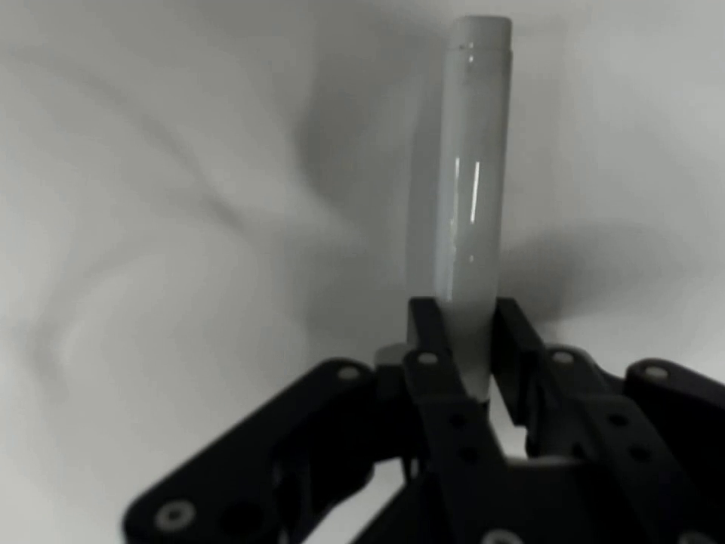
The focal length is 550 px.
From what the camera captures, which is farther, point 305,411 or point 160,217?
point 160,217

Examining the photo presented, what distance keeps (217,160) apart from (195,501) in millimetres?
120

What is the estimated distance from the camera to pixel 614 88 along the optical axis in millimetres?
176

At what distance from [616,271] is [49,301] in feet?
0.65

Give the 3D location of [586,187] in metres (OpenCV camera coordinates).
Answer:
(0.075, -0.028, 0.185)

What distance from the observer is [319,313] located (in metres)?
0.19

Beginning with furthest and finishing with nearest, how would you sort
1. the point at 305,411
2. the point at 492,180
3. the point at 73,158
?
the point at 73,158, the point at 492,180, the point at 305,411

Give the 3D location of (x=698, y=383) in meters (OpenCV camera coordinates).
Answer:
(0.071, 0.024, 0.118)

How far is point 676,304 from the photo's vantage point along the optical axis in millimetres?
197

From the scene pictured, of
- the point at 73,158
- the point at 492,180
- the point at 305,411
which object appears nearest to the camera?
the point at 305,411

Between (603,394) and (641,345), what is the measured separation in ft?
0.34

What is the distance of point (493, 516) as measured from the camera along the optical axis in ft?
0.24

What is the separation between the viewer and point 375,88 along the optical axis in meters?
0.17

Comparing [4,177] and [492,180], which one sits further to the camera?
[4,177]

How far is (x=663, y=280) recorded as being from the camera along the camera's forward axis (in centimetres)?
19.5

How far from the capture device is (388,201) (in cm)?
18.3

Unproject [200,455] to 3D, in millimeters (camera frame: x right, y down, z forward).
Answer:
(-28, 31, 95)

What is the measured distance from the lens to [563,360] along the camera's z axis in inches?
5.01

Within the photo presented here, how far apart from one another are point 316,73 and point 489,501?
0.451 ft

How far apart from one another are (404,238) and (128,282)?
9.6 cm

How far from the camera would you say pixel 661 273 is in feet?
0.64

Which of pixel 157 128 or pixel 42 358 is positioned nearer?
pixel 157 128

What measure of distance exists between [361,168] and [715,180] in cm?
11.9
